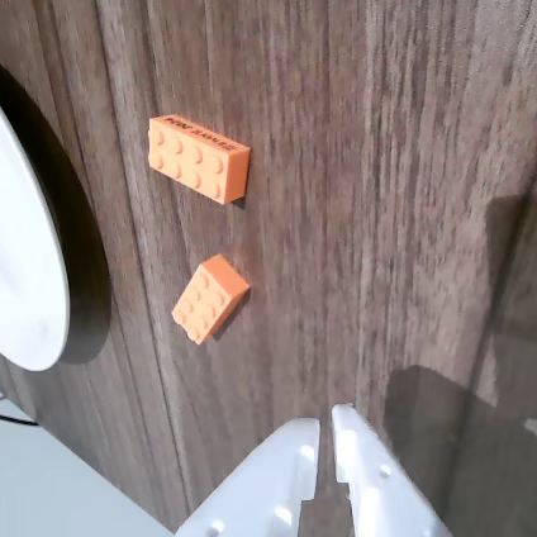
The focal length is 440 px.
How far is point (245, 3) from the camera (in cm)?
12.1
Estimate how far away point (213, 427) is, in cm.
21.7
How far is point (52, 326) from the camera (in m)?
0.240
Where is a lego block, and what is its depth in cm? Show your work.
Pixel: (194, 156)
Endpoints: (150, 137), (245, 180)
Span in pixels = sqrt((245 - 150)^2 + (180 - 137)^2) = 104 px
Actual span: about 3.5 cm
Depth = focal length * actual span / span in pixels = 440 * 3.5 / 104 = 14.8 cm
